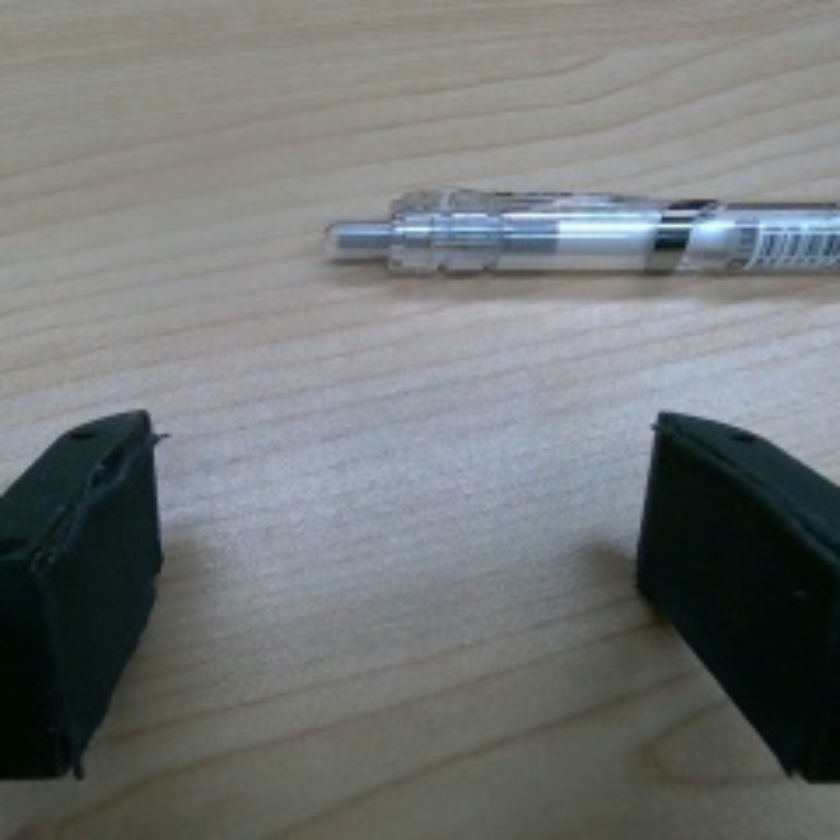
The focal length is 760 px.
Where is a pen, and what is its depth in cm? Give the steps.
Pixel: (456, 229)
Endpoints: (696, 201), (696, 271)
Span in pixels = 271 − 201 = 70 px
True span ≈ 1.1 cm
Depth = focal length × true span / span in pixels = 760 × 1.1 / 70 = 11.9 cm
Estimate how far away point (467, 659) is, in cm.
9.9
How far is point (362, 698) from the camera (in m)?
0.097
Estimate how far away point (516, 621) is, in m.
0.102
